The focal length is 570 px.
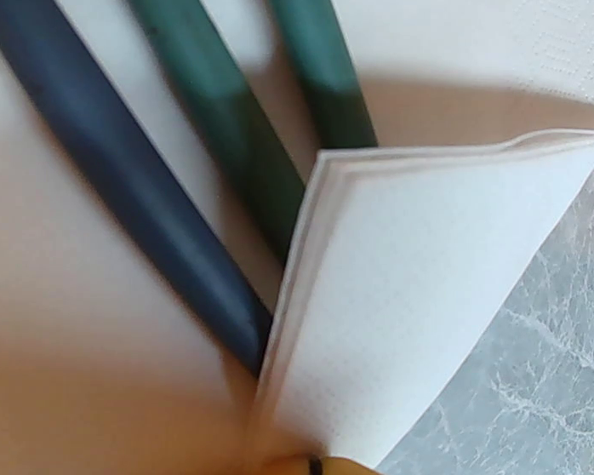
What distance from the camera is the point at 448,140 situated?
96mm

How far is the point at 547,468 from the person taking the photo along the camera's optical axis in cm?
15.4

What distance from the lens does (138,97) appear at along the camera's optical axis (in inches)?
2.63

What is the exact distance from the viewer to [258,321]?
0.081 m

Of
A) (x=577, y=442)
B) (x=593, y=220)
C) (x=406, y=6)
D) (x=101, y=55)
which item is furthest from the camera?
(x=577, y=442)

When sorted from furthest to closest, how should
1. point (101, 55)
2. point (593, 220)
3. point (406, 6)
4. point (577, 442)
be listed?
point (577, 442) → point (593, 220) → point (406, 6) → point (101, 55)

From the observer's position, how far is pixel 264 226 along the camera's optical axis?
0.261 ft

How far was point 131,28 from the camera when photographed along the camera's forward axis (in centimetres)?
6.4

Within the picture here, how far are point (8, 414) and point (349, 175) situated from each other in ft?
0.178

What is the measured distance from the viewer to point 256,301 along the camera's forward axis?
8.0 cm

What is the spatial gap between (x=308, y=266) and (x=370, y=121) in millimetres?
28

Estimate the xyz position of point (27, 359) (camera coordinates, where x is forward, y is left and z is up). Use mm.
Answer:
(66, 34, -16)

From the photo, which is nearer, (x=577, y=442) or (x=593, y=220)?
(x=593, y=220)

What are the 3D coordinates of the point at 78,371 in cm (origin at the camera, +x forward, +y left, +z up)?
(7.0, 2.9, -1.8)

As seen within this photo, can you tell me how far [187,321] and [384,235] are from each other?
29 mm

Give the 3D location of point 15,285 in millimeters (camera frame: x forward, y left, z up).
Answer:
(64, 34, -6)

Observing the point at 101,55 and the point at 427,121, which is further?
the point at 427,121

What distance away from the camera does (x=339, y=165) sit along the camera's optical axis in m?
0.064

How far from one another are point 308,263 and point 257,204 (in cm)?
1.4

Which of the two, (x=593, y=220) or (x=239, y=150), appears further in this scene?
(x=593, y=220)

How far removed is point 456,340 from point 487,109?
43 mm

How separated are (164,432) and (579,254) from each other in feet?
0.348

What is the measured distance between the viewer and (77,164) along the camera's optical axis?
63 mm
